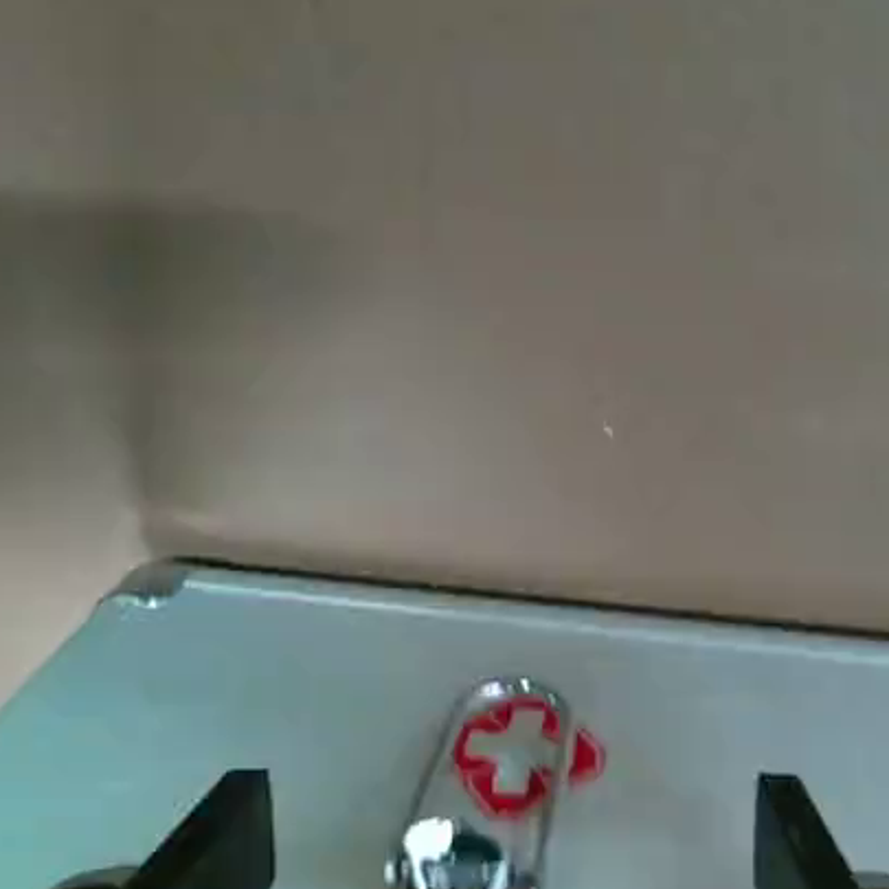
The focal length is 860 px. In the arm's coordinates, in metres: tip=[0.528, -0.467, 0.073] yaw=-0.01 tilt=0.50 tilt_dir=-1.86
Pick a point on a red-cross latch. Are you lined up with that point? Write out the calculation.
Red-cross latch: pixel (525, 756)
Spot straight below the gripper: (518, 788)
Error right in the image ≈ -0.002 m
Error up in the image ≈ -0.011 m (as if seen from straight overhead; perspective puts the point's pixel above the landing spot)
Image right, in the arm's axes = (cos(yaw), sin(yaw)) = (cos(-0.01), sin(-0.01)) = (1.000, -0.010)
Image up, in the arm's axes = (-sin(yaw), cos(yaw)) = (0.010, 1.000)
Move = error right × image right + error up × image up = -0.002 × (1.000, -0.010) + (-0.011) × (0.010, 1.000) = (-0.002, -0.011) m
Target = tip + move = (0.528, -0.467) + (-0.002, -0.011) = (0.526, -0.478) m
Distance to move = √((-0.002)² + (-0.011)²) = 0.011 m
Lined up (within 0.02 m)? 0.011 < 0.02, so yes
